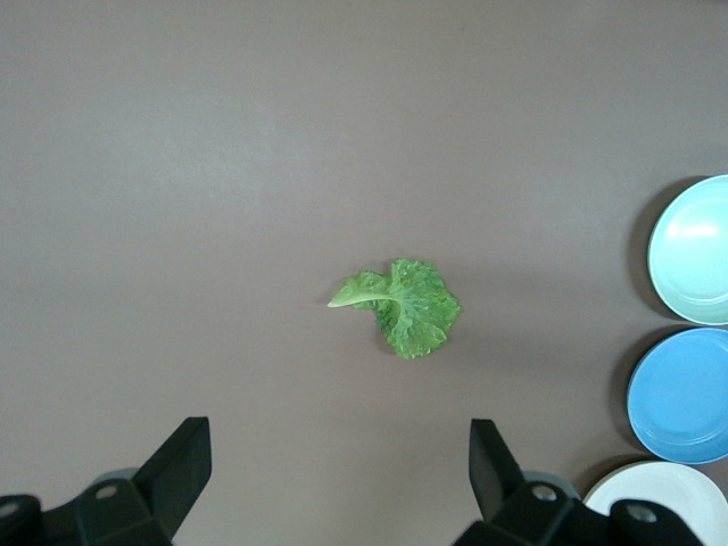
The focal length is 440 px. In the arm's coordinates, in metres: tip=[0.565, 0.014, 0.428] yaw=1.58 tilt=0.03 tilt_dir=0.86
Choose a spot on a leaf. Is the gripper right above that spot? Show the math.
Leaf: pixel (411, 300)
Where the gripper would land: (353, 291)
Error right in the image ≈ 0.077 m
Error up in the image ≈ -0.015 m
Image right, in the arm's axes = (cos(yaw), sin(yaw)) = (cos(1.58), sin(1.58)) = (-0.009, 1.000)
Image up, in the arm's axes = (-sin(yaw), cos(yaw)) = (-1.000, -0.009)
Move = error right * image right + error up * image up = 0.077 * (-0.009, 1.000) + (-0.015) * (-1.000, -0.009) = (0.014, 0.077) m
New position = tip + move = (0.565, 0.014) + (0.014, 0.077) = (0.579, 0.091) m
Length of the move = sqrt(0.014^2 + 0.077^2) = 0.078 m
Lined up (within 0.02 m)? 0.078 >= 0.02, so no
